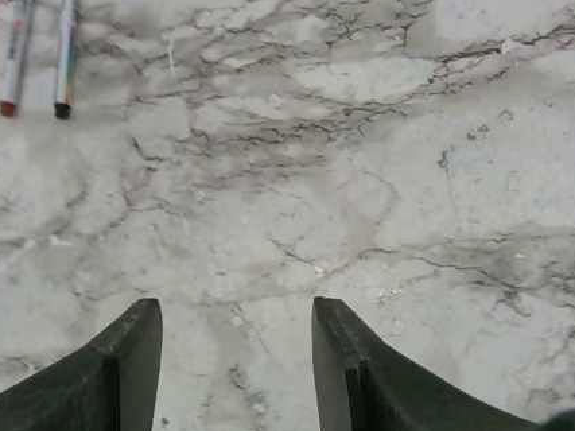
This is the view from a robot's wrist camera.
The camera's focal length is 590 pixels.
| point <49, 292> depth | 13.5 in |
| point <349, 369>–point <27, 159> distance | 13.3 in |
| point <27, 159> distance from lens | 14.8 in |
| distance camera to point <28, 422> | 2.8 in |
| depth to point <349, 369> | 3.8 in |
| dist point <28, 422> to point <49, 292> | 11.7 in |
